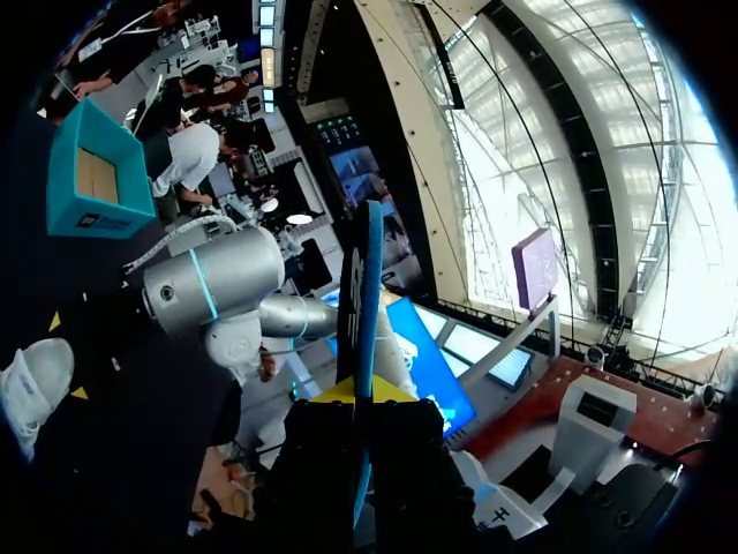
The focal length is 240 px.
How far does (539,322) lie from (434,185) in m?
4.830

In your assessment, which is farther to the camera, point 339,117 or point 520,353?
point 339,117

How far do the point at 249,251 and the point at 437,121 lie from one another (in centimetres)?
670.6

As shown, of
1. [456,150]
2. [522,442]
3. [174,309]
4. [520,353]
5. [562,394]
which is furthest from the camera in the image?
[456,150]

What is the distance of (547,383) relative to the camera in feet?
6.319

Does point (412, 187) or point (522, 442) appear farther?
point (412, 187)

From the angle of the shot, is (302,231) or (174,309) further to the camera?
(302,231)

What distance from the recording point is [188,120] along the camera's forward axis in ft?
4.281

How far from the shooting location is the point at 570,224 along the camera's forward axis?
125.78 inches

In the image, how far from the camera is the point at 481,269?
18.938 feet

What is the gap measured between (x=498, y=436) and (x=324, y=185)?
736.4cm

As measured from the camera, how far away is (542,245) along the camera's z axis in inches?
71.85

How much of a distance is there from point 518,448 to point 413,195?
6.154m

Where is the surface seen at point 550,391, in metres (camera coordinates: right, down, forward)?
(1.895, 1.125, 1.796)

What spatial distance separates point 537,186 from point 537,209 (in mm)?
469

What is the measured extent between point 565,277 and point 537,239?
83.08 inches

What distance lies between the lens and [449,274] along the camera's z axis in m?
6.543

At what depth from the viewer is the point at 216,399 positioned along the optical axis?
661 mm

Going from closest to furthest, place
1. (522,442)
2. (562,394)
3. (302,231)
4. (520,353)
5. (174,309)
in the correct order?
(174,309) → (522,442) → (562,394) → (520,353) → (302,231)

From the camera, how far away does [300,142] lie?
6627mm

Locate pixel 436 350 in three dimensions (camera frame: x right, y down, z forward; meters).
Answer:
(0.482, 0.468, 1.600)

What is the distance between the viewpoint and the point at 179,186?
121.3cm

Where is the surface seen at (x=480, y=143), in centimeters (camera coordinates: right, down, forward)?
(255.6, -313.0, 442.3)
